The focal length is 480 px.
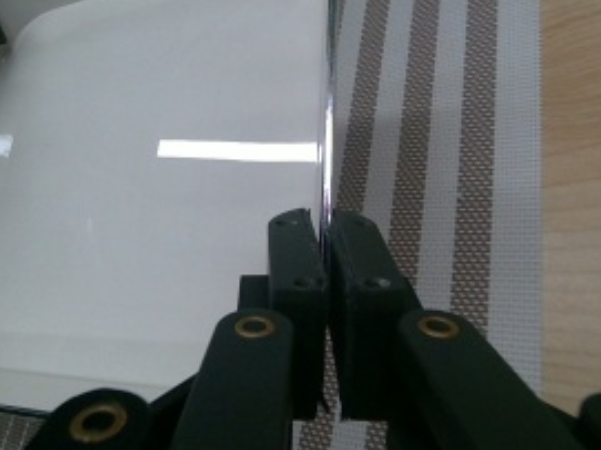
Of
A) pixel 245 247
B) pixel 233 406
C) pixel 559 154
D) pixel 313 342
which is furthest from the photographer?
pixel 559 154

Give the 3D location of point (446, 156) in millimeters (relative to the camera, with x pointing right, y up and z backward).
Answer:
(53, 25, -176)

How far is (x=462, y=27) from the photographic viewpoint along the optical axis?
0.637 feet

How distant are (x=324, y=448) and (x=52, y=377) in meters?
0.090

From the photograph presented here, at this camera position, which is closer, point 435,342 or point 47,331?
point 435,342

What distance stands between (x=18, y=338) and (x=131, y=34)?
0.119 m

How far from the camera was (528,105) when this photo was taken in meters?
0.169

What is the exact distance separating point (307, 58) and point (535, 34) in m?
0.089

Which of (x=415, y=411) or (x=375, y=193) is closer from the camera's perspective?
(x=415, y=411)

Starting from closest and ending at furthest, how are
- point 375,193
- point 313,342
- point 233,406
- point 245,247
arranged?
point 233,406
point 313,342
point 245,247
point 375,193

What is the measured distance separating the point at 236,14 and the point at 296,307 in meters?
0.130

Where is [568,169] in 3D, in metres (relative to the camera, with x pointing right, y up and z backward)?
(0.084, 0.018, -0.155)

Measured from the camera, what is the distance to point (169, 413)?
6.2 centimetres

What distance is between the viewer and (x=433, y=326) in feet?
0.237

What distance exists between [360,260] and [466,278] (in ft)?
0.284

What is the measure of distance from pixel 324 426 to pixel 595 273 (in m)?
0.094

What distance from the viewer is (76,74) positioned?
184 mm

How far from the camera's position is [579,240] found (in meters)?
0.146

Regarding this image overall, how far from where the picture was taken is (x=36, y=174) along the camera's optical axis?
178mm

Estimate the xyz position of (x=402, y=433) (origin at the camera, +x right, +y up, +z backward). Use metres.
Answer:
(0.015, -0.031, -0.073)

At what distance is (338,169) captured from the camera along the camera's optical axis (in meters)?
0.195

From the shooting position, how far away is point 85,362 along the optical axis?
147mm
